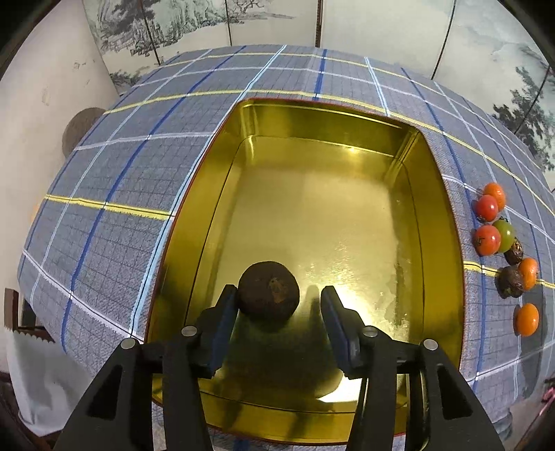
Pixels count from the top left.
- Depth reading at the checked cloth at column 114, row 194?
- 186 mm.
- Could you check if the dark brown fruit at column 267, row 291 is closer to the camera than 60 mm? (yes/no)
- No.
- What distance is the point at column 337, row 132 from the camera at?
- 184 mm.
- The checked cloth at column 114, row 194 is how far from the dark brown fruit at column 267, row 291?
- 210 mm.
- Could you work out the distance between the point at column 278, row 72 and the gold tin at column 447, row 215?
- 342 mm.
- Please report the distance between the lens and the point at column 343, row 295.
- 141 mm.
